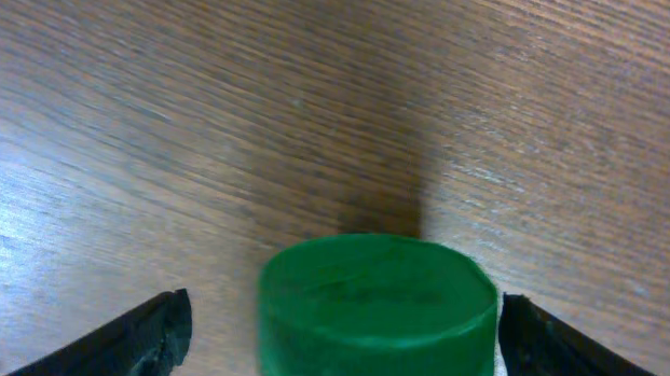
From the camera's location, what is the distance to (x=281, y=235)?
0.448ft

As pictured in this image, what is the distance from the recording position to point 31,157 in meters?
0.131

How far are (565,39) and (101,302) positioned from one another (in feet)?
0.669

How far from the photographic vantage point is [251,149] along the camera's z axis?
130 mm

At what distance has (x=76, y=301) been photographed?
0.466 ft

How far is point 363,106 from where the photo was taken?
0.127m

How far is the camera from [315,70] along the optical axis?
12.5 centimetres

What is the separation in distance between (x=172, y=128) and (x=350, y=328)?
0.313ft

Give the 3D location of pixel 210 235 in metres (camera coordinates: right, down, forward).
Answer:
(-0.048, 0.019, 0.137)

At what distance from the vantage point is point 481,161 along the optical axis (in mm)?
131

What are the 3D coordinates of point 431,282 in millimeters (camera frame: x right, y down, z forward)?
(27, 27, 99)

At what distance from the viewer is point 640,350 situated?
145 millimetres

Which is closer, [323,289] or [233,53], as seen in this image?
[323,289]

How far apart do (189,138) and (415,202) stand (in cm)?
8.8

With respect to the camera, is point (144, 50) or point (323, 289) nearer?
point (323, 289)

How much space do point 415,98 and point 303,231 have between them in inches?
2.56

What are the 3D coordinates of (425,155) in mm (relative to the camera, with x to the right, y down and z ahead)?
(34, -12, 130)

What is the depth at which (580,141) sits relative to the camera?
0.423 feet

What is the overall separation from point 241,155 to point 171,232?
1.64 inches

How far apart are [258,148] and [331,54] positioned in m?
0.043
